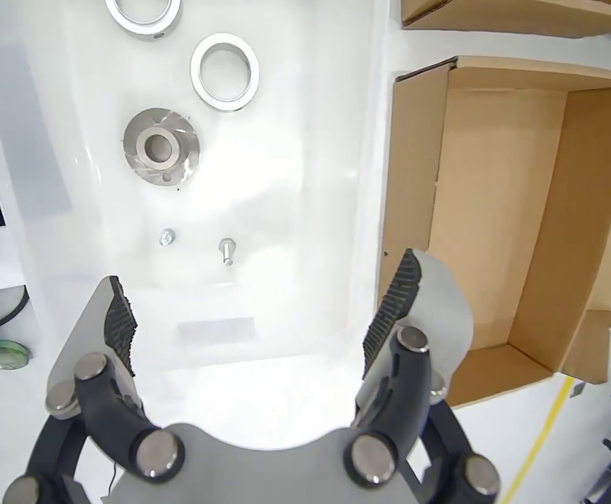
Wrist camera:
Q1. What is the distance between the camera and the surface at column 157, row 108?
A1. Around 0.195 meters.

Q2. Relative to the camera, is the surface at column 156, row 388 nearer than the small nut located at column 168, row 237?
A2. no

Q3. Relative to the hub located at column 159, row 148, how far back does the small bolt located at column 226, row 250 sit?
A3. The small bolt located at column 226, row 250 sits 0.047 meters further back.

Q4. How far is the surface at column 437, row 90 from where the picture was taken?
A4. 0.200 meters, roughly.

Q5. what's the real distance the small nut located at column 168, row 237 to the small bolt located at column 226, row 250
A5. That's roughly 0.050 meters.

